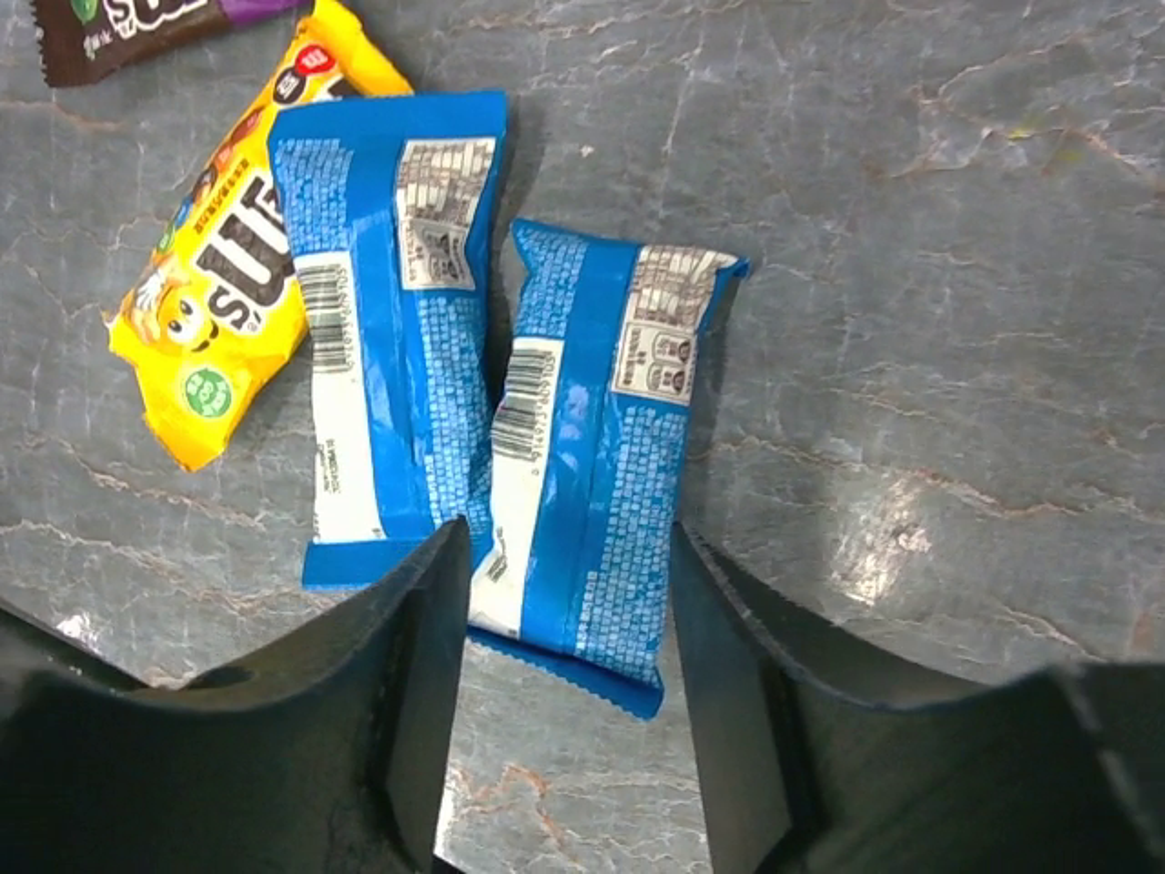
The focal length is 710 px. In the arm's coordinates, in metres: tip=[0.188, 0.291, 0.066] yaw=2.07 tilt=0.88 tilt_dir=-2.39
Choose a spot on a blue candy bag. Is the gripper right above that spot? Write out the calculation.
Blue candy bag: at (568, 596)
Spot straight below the gripper: (602, 521)
Gap right in the picture ≈ -0.009 m
Gap up in the picture ≈ -0.019 m
Picture right, in the arm's axes = (cos(yaw), sin(yaw)) = (cos(2.07), sin(2.07)) = (-0.479, 0.878)
Picture up, in the arm's axes = (-sin(yaw), cos(yaw)) = (-0.878, -0.479)
Move = gap right * picture right + gap up * picture up = -0.009 * (-0.479, 0.878) + (-0.019) * (-0.878, -0.479) = (0.021, 0.001) m
Goal = tip + move = (0.188, 0.291) + (0.021, 0.001) = (0.209, 0.292) m
Distance to move = sqrt(0.021^2 + 0.001^2) = 0.021 m
Lined up (within 0.02 m)? 0.021 >= 0.02, so no
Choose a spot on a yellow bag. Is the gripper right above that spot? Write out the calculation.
Yellow bag: at (212, 319)
Spot straight below the gripper: (602, 521)
Gap right in the picture ≈ -0.122 m
Gap up in the picture ≈ 0.056 m
Picture right, in the arm's axes = (cos(yaw), sin(yaw)) = (cos(2.07), sin(2.07)) = (-0.479, 0.878)
Picture up, in the arm's axes = (-sin(yaw), cos(yaw)) = (-0.878, -0.479)
Move = gap right * picture right + gap up * picture up = -0.122 * (-0.479, 0.878) + 0.056 * (-0.878, -0.479) = (0.009, -0.134) m
Goal = tip + move = (0.188, 0.291) + (0.009, -0.134) = (0.197, 0.157) m
Distance to move = sqrt(0.009^2 + (-0.134)^2) = 0.134 m
Lined up (within 0.02 m)? 0.134 >= 0.02, so no
